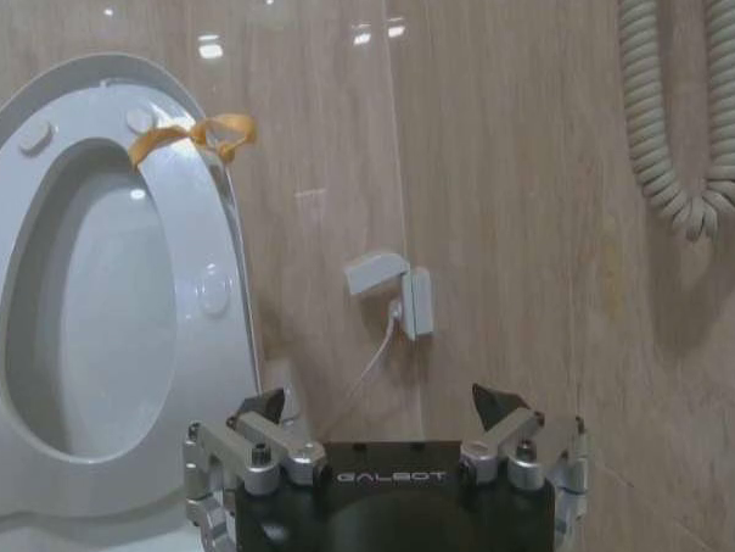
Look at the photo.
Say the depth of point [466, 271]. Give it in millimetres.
567 millimetres

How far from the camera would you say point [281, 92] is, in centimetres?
85.1 centimetres

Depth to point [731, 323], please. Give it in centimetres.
21.2 centimetres

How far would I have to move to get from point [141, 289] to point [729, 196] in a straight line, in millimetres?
601 millimetres

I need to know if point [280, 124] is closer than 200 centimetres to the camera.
yep

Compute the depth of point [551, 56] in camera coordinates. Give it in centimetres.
34.2 centimetres

